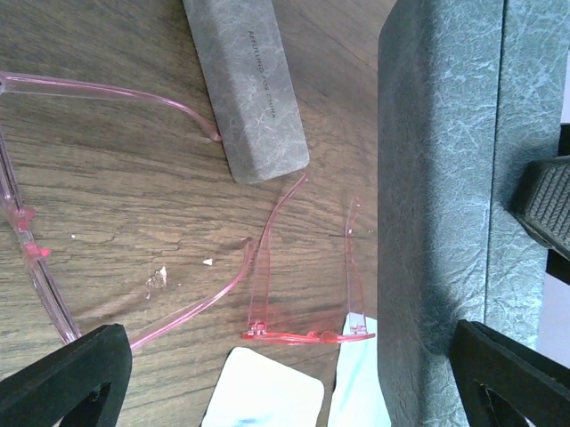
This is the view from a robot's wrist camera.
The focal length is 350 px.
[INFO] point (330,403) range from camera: 35.7 cm
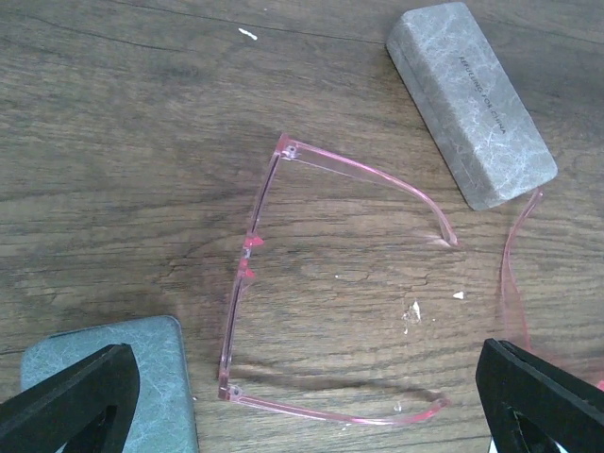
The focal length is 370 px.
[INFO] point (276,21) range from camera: 28.3 cm
